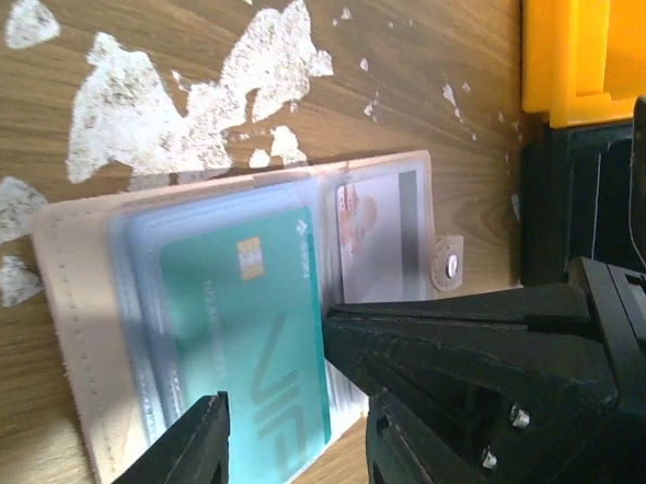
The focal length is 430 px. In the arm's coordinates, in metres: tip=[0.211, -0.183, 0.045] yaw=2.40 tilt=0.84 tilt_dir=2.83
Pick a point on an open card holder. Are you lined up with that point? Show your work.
Open card holder: pixel (71, 297)
Where the gripper would land if lowered straight down: (224, 387)
Gap right in the picture ≈ -0.033 m
Gap up in the picture ≈ 0.029 m
Picture right, in the arm's axes = (cos(yaw), sin(yaw)) = (cos(2.40), sin(2.40)) = (-0.737, 0.675)
Picture up, in the arm's axes = (-sin(yaw), cos(yaw)) = (-0.675, -0.737)
Move = gap right · picture right + gap up · picture up = -0.033 · (-0.737, 0.675) + 0.029 · (-0.675, -0.737) = (0.005, -0.044) m
Goal = tip + move = (0.211, -0.183) + (0.005, -0.044) = (0.216, -0.227) m
Distance to move = √(0.005² + (-0.044)²) = 0.044 m
Lined up (within 0.02 m)? 0.044 ≥ 0.02, so no
